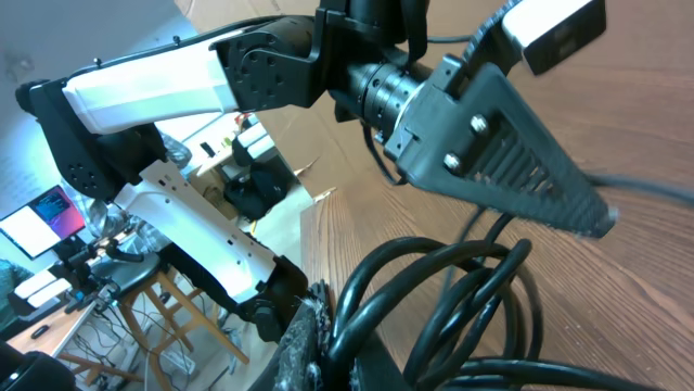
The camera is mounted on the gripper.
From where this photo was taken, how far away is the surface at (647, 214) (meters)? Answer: 0.431m
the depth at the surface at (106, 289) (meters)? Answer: 1.623m
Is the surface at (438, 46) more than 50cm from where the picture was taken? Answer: Yes
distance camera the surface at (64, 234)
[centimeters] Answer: 269.7cm
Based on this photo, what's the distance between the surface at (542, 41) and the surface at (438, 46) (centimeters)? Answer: 84.4cm
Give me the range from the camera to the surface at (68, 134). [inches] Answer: 13.3in
